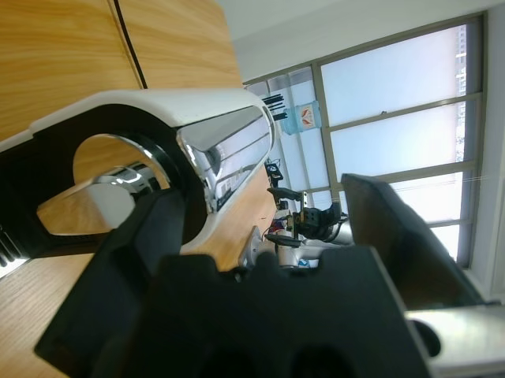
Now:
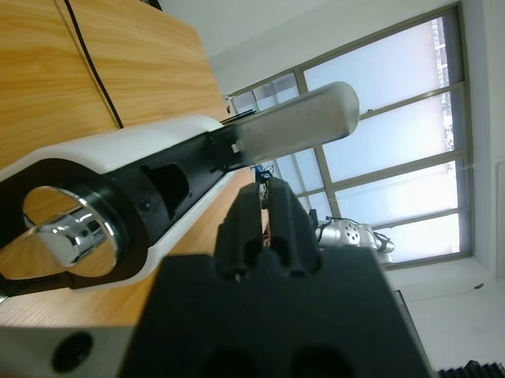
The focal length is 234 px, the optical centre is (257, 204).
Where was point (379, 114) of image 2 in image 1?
[393, 117]
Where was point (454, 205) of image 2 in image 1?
[456, 217]
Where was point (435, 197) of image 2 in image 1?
[438, 206]
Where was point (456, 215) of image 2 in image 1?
[457, 226]
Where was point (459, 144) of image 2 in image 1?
[469, 155]
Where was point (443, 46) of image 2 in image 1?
[464, 54]
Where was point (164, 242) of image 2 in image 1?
[221, 210]
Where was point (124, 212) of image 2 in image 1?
[188, 171]
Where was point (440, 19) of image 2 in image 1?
[464, 27]
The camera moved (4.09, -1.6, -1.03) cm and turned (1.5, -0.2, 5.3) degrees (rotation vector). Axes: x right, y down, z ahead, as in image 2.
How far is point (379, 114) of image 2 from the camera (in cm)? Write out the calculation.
Match in image 1: (393, 117)
Lens distortion: small
With the camera's turn undone = (393, 117) rotated by (-1.5, 0.2, -5.3) degrees = (384, 112)
Shift in x = 384 - 379 = 5 px, too small to triangulate
Depth by eye ≈ 227.3 cm
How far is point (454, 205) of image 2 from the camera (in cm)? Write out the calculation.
Match in image 1: (456, 217)
Lens distortion: small
With the camera's turn undone = (456, 217) rotated by (-1.5, 0.2, -5.3) degrees = (458, 205)
Shift in x = 458 - 454 = 4 px, too small to triangulate
Depth by eye ≈ 254.0 cm
